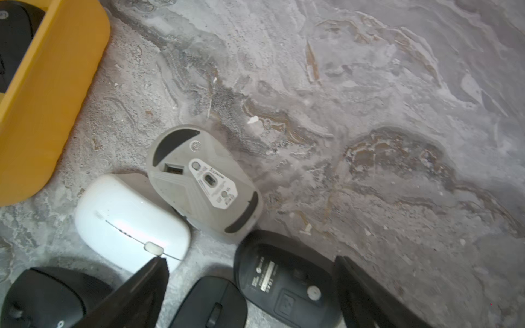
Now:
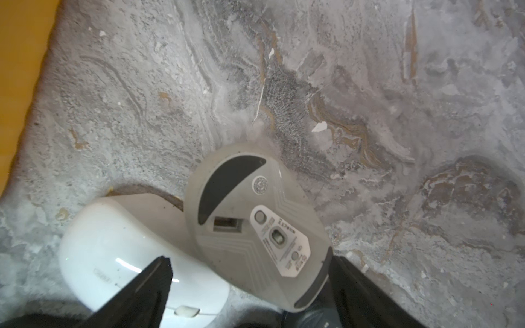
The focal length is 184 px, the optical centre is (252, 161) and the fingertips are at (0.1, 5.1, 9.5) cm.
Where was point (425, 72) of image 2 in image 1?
[326, 75]
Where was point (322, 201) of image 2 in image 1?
[262, 171]
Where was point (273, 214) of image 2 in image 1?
[205, 165]
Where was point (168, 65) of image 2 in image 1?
[152, 95]
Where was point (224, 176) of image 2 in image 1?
[170, 140]
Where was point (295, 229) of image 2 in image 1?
[223, 176]
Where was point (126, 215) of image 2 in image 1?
[117, 179]
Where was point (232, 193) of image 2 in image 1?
[176, 150]
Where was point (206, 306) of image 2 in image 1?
[170, 249]
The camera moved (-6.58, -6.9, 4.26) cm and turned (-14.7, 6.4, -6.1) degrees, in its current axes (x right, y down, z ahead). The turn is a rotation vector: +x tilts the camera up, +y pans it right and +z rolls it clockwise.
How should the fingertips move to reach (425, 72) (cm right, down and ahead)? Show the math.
Match in image 1: (326, 75)
Lens distortion: small
Without the rotation = (326, 75) rotated by (14.7, -6.4, 6.1) degrees = (325, 23)
Shift in x = 325 - 425 = -100 px
Pixels from centre = 325 - 252 = 73 px
Depth = (focal length · move right - pixels from centre · move ahead) / shift = (184 · (-6.58) - 73 · 4.26) / (-100) = (-1210.72 - 310.98) / (-100) = -1521.7 / (-100) = 15.2 cm
Right of the camera ≈ 14.4 cm
Down from the camera ≈ -6.9 cm
Offset = (right, down, depth) - fingertips = (14.4, -6.9, 15.2) - (0.1, 5.1, 9.5) = (14.3, -12.0, 5.7) cm
Would closing now pinch that exact spot? no
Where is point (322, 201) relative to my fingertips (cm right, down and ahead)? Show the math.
Match in image 1: (262, 171)
Lens distortion: small
Without the rotation = (262, 171) rotated by (14.7, -6.4, 6.1) degrees = (243, 123)
Shift in x = 243 - 322 = -79 px
Pixels from centre = 243 - 252 = -9 px
Depth = (focal length · move right - pixels from centre · move ahead) / shift = (184 · (-6.58) - (-9) · 4.26) / (-79) = (-1210.72 - (-38.34)) / (-79) = -1172.38 / (-79) = 14.8 cm
Right of the camera ≈ 5.7 cm
Down from the camera ≈ 3.0 cm
Offset = (right, down, depth) - fingertips = (5.7, 3.0, 14.8) - (0.1, 5.1, 9.5) = (5.6, -2.1, 5.3) cm
Would closing now pinch that exact spot? no
